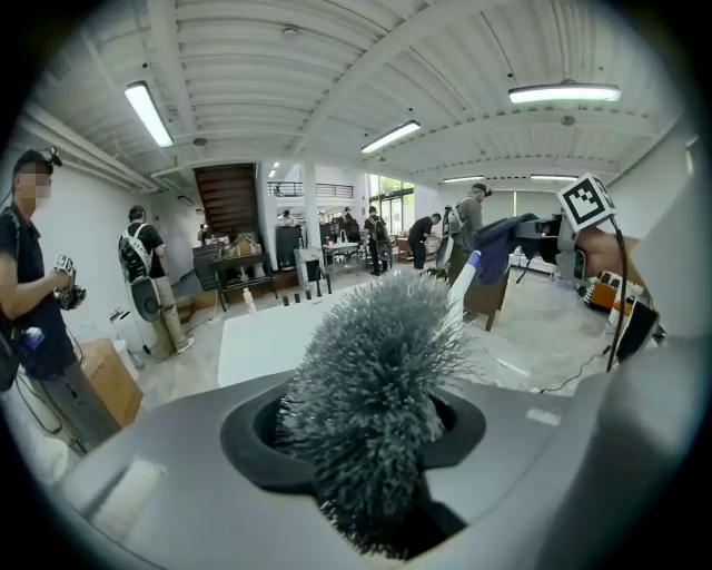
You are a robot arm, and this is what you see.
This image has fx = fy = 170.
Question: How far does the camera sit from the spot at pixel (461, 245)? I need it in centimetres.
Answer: 152.6 cm

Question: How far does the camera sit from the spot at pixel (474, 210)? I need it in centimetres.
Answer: 141.9 cm

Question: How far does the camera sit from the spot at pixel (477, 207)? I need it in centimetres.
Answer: 142.0 cm

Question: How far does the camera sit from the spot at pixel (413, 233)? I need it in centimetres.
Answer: 292.7 cm

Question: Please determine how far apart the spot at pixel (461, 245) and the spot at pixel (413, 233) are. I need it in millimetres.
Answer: 1504 mm

